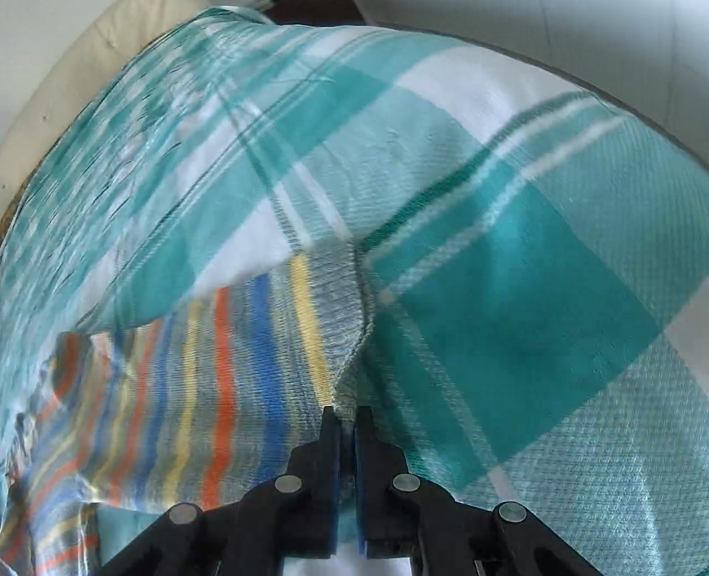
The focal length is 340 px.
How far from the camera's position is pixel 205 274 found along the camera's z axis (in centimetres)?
19.4

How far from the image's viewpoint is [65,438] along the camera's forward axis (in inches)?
7.87

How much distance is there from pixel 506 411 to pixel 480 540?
0.149 ft

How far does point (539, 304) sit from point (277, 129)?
0.205m

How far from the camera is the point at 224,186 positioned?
0.227 metres

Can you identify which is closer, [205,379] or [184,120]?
[205,379]

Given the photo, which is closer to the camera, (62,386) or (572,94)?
(572,94)

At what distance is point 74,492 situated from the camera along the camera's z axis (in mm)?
163

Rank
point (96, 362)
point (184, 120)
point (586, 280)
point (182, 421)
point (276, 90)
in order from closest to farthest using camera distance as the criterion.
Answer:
point (586, 280) < point (182, 421) < point (96, 362) < point (276, 90) < point (184, 120)

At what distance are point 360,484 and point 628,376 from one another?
88 mm

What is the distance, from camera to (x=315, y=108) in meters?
0.208

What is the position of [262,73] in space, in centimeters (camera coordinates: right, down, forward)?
(-10.5, -26.0, 33.8)

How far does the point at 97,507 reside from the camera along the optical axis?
152 mm

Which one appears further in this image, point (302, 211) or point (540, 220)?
point (302, 211)

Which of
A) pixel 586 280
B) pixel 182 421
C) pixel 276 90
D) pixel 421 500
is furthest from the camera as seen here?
pixel 276 90

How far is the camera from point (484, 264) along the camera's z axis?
0.374 ft

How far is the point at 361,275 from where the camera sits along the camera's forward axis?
0.135 m

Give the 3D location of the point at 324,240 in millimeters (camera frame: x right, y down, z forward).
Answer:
(-14, -22, 152)

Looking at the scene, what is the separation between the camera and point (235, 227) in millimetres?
197

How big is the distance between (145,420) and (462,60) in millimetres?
283

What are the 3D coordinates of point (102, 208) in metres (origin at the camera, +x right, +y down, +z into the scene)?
(-0.433, -0.154, 0.463)

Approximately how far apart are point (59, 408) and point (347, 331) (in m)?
0.311

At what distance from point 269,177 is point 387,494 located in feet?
0.606
